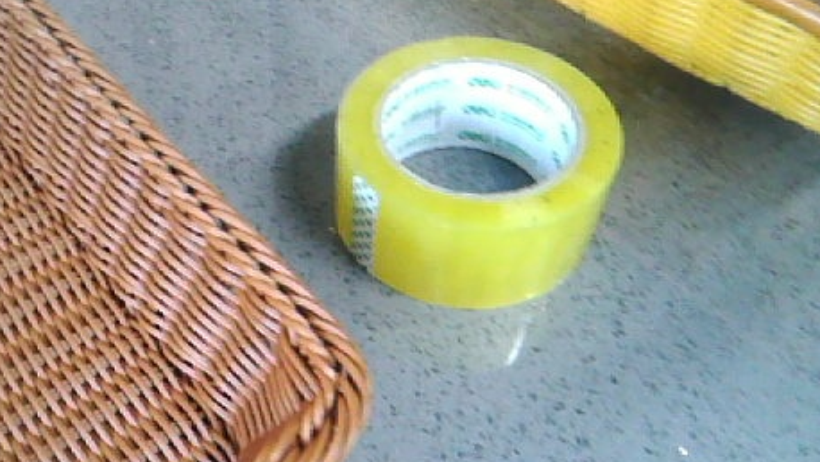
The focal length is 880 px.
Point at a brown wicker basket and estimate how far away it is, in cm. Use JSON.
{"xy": [0, 294], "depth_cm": 34.5}
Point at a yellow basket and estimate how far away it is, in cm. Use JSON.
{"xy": [768, 11], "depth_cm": 37.1}
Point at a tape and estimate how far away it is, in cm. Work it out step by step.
Location: (462, 249)
Endpoints: (337, 172), (615, 172)
Size in pixels = 615 − 337 = 278 px
Real size ≈ 10.6 cm
Depth = focal length × real size / size in pixels = 880 × 10.6 / 278 = 33.6 cm
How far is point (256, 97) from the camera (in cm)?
43.2
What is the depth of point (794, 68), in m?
0.38
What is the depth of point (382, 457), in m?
0.32
